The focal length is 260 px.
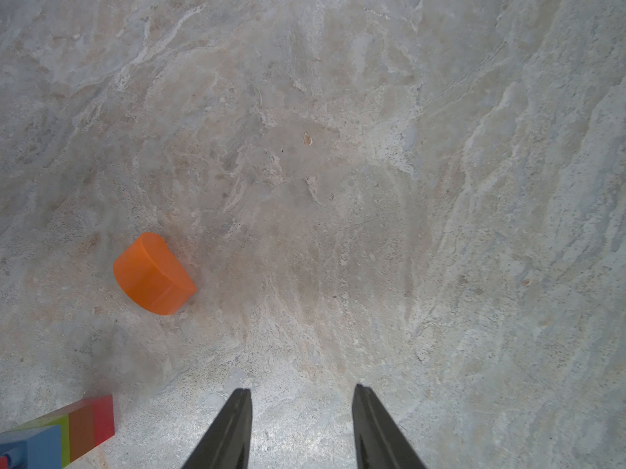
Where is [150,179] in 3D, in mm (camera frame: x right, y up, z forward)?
(-158, 49, 250)

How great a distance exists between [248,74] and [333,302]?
0.214m

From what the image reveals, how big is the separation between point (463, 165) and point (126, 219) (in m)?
0.303

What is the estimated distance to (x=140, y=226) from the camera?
0.797 ft

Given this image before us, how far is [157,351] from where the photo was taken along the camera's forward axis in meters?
0.221

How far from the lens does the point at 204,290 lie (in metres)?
0.226

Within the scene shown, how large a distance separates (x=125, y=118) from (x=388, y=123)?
0.257m

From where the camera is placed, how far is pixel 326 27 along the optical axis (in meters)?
0.258

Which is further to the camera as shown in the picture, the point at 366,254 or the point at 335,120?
the point at 335,120

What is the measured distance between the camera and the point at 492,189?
21.8cm

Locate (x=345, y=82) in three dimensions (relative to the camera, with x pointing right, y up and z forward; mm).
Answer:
(28, 127, 246)

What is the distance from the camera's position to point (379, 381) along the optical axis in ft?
0.657

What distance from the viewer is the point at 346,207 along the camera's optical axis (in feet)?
0.743

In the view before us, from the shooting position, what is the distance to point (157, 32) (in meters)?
0.278

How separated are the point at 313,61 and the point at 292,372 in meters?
0.258

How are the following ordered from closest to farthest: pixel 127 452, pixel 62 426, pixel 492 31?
pixel 62 426 → pixel 127 452 → pixel 492 31

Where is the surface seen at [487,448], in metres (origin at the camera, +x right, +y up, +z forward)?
(0.124, -0.142, 0.186)

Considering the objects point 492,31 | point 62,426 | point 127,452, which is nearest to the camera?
point 62,426

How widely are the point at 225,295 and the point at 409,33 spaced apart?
270 mm

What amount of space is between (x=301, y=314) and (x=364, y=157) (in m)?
0.136

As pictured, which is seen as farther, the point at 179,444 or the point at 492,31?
the point at 492,31

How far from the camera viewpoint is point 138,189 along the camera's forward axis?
9.83 inches

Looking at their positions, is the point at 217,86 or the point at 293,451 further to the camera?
the point at 217,86
